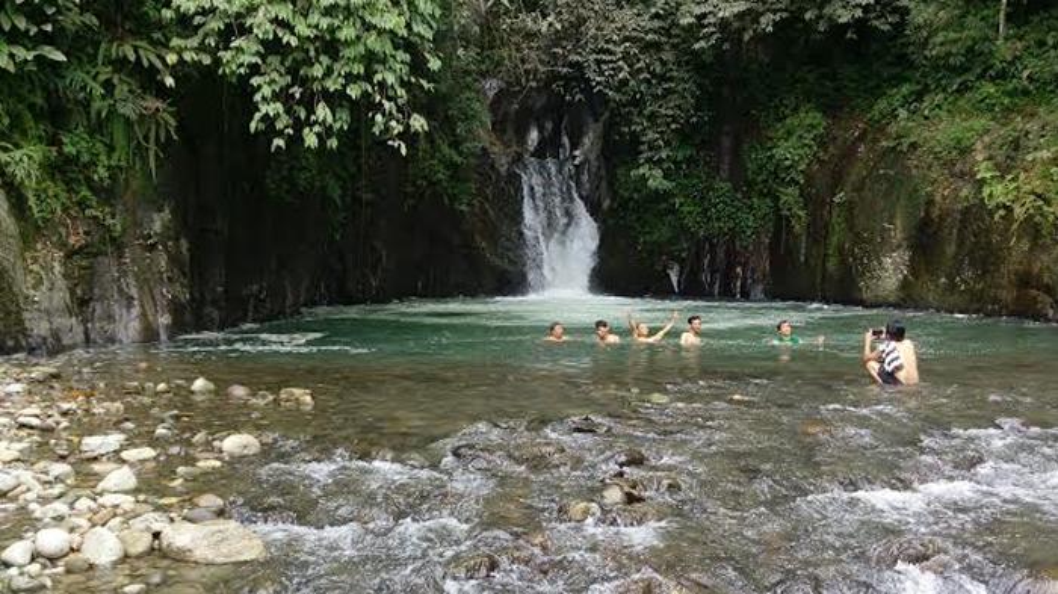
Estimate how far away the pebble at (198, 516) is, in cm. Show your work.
Endpoints: (183, 517), (217, 514)
Real size: about 20.1 cm
Apparent size = sqrt((217 - 183)^2 + (517 - 514)^2) = 34 px
Focal length: about 920 px
Distance from the camera = focal length * real size / apparent size = 920 * 20.1 / 34 = 543.9 cm
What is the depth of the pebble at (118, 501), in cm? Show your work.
Endpoints: (96, 500), (135, 500)
Real size: about 23.5 cm
Apparent size = 135 - 96 = 39 px
Distance from the camera = focal length * real size / apparent size = 920 * 23.5 / 39 = 554.4 cm
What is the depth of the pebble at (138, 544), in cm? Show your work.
Endpoints: (119, 539), (153, 539)
Real size: about 18.5 cm
Apparent size = 153 - 119 = 34 px
Distance from the camera = focal length * real size / apparent size = 920 * 18.5 / 34 = 500.6 cm
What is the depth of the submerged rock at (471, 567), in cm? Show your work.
Endpoints: (450, 572), (499, 560)
Real size: about 27.1 cm
Apparent size = sqrt((499 - 450)^2 + (572 - 560)^2) = 50 px
Distance from the camera = focal length * real size / apparent size = 920 * 27.1 / 50 = 498.6 cm
